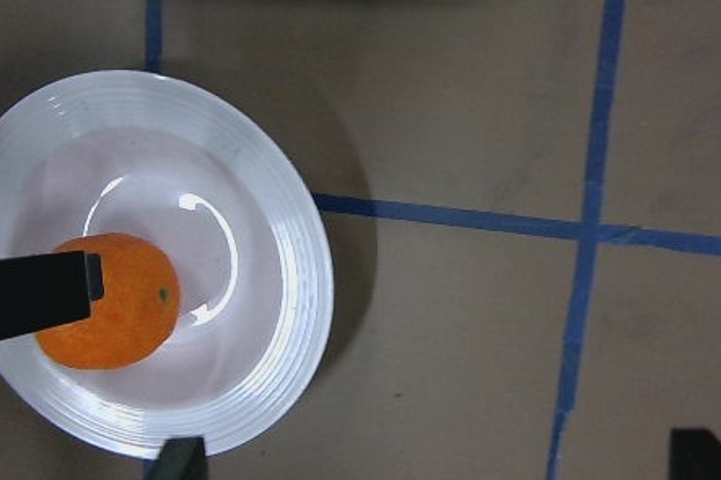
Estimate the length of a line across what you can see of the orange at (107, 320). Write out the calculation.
Real size ≈ 7.1 cm
Endpoints: (97, 369), (126, 235)
Size in the image = √((126 - 97)² + (369 - 235)²) = 137 px
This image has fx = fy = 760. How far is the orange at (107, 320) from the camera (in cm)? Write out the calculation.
Distance = focal length · real size / size in the image = 760 · 7.1 / 137 = 39.4 cm
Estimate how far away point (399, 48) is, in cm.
39.3
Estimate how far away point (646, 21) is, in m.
0.370
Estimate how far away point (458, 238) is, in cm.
40.8
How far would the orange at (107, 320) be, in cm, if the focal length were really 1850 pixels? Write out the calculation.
Distance = focal length · real size / size in the image = 1850 · 7.1 / 137 = 95.9 cm
